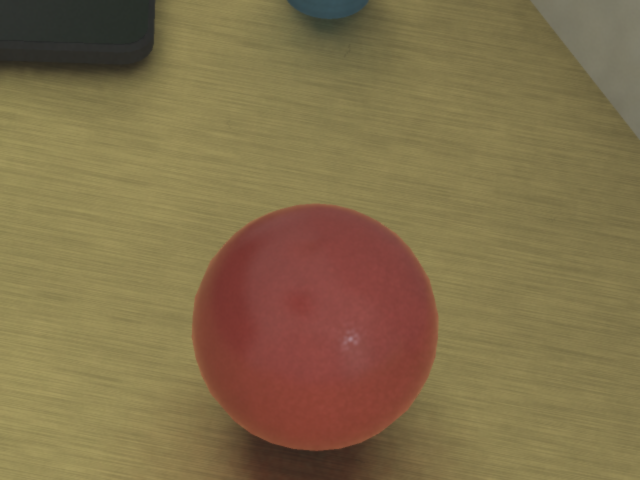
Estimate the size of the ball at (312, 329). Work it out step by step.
Physical size ≈ 6.6 cm
Edges: (228, 414), (402, 240)
Size in pixels = √((402 - 228)² + (414 - 240)²) = 246 px
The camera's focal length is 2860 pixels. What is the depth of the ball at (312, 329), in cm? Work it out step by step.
Depth = focal length · physical size / size in pixels = 2860 · 6.6 / 246 = 76.7 cm
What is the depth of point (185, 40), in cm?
89.8
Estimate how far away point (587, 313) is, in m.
0.829
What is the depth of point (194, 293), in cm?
82.5
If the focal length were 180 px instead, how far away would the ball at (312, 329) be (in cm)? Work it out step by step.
Depth = focal length · physical size / size in pixels = 180 · 6.6 / 246 = 4.8 cm
